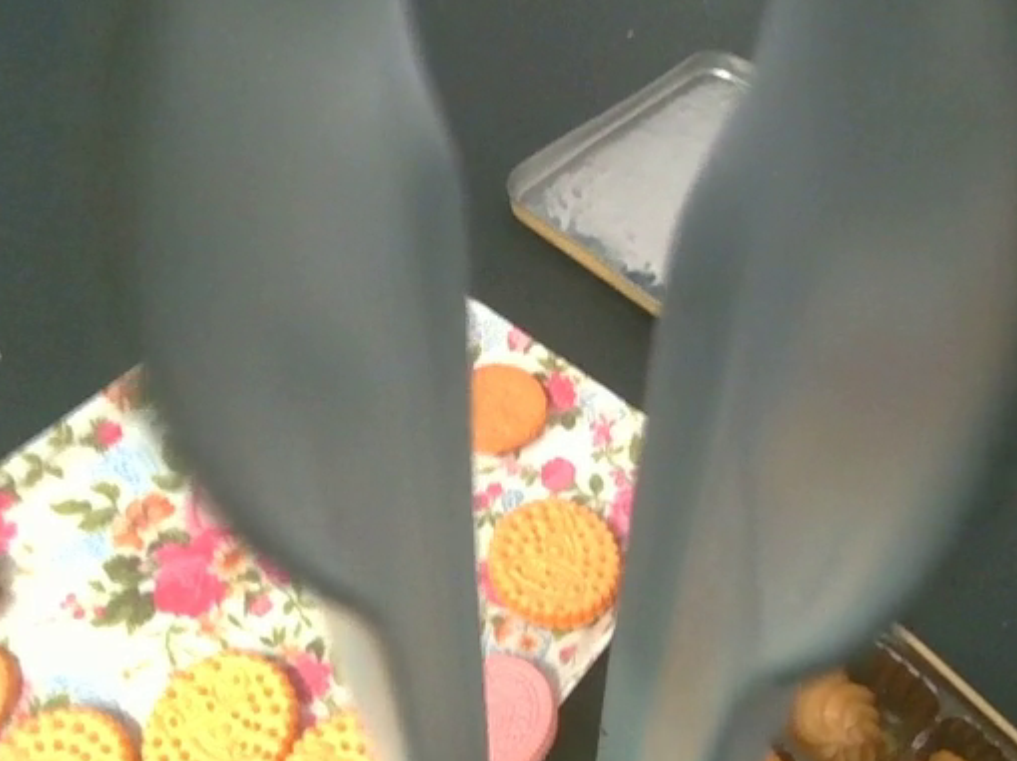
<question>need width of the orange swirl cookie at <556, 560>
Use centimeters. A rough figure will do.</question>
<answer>Somewhere near 5 centimeters.</answer>
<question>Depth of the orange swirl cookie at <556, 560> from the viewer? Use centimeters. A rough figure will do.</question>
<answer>That's 31 centimeters.</answer>
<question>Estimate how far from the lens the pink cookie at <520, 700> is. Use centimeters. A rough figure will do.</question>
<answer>It's 28 centimeters away.</answer>
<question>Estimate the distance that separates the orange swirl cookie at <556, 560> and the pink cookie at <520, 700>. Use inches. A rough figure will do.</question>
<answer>About 2 inches.</answer>
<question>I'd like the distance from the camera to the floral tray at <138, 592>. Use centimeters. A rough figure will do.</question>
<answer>It's roughly 31 centimeters from the lens.</answer>
